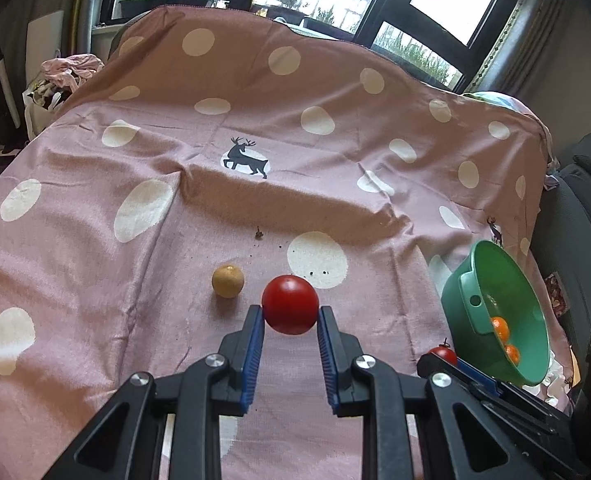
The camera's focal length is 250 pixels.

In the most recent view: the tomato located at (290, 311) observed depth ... 111mm
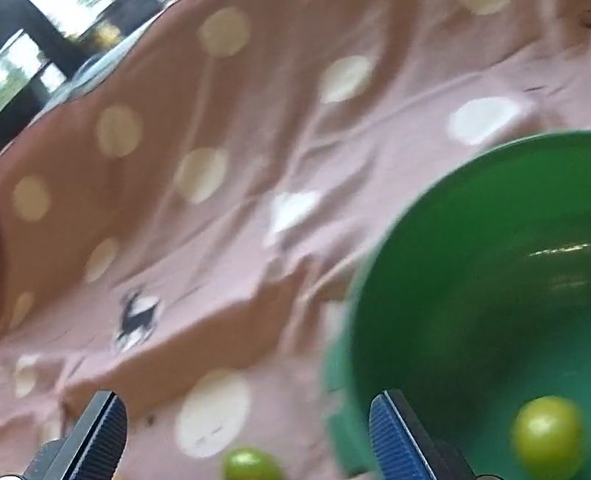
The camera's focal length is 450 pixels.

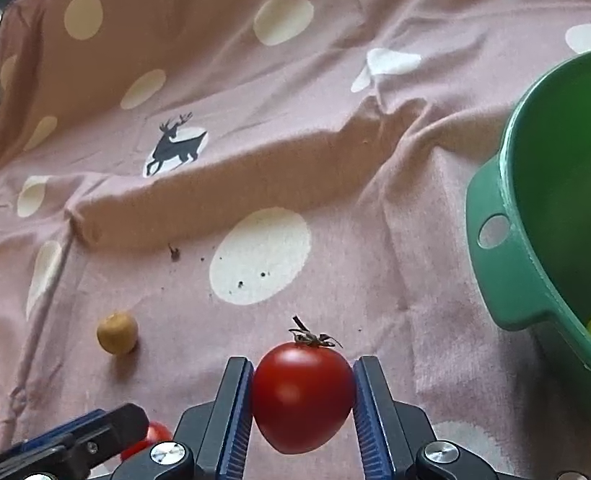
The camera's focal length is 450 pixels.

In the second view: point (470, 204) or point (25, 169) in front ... point (470, 204)
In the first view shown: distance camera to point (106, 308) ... 138mm
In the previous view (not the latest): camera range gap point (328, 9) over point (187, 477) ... 225mm
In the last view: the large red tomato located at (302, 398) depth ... 106mm
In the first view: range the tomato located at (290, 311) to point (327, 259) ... 163mm
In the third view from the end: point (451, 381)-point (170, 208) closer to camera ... point (451, 381)
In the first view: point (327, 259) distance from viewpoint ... 268mm
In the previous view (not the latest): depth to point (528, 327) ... 232mm
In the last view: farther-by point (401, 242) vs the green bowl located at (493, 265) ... 90mm
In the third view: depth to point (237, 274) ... 275mm
